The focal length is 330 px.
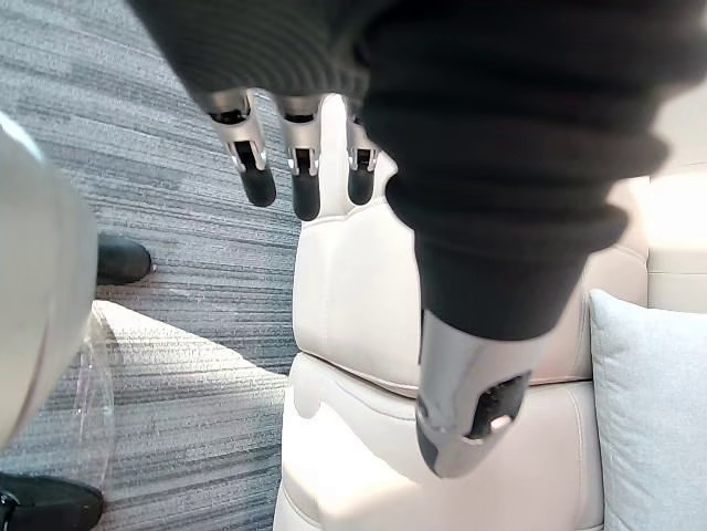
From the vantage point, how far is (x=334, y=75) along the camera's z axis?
0.066 m

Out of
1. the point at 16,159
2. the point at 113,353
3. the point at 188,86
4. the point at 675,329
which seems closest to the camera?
the point at 188,86

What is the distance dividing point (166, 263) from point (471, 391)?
60.0cm

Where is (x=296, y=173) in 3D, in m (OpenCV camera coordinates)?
(-0.033, -0.053, 0.174)

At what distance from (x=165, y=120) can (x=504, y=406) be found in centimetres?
67.7

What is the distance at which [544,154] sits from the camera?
49mm

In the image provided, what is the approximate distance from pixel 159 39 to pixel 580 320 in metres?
0.530

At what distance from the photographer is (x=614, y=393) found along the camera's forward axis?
17.51 inches

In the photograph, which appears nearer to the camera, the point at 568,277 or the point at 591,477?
the point at 568,277

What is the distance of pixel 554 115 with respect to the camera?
0.155 feet

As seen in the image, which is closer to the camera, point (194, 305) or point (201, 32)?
point (201, 32)

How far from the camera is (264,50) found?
0.209ft

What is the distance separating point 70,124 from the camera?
0.498 meters

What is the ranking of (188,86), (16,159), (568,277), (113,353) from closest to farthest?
(568,277)
(188,86)
(16,159)
(113,353)

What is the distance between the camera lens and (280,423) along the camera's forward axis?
0.661m

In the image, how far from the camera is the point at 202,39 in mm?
63

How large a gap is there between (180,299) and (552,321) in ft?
2.004

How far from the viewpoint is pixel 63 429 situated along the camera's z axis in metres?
0.466

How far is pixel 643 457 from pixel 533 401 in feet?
0.571

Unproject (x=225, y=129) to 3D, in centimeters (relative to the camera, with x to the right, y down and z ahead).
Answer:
(-4.9, -5.3, 12.2)

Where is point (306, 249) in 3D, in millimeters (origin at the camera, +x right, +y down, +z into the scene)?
(-90, -42, 552)

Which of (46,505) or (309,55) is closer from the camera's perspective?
(309,55)

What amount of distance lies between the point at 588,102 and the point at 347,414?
397 mm
